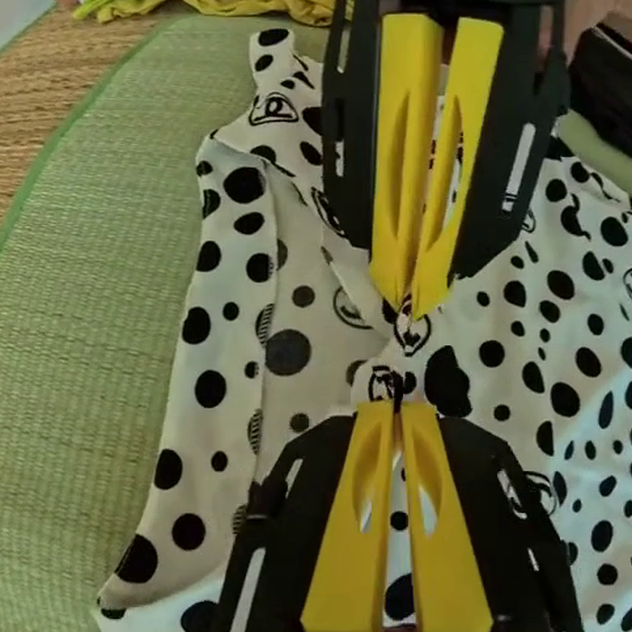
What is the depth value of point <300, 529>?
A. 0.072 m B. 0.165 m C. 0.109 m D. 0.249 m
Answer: A
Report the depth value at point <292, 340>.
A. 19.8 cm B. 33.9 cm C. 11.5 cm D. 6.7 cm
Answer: A
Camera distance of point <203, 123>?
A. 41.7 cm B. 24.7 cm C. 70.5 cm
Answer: B
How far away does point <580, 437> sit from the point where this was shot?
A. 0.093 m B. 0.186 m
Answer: B
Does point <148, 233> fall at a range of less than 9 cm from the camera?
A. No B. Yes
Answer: A
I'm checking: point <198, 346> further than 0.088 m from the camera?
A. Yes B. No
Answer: A
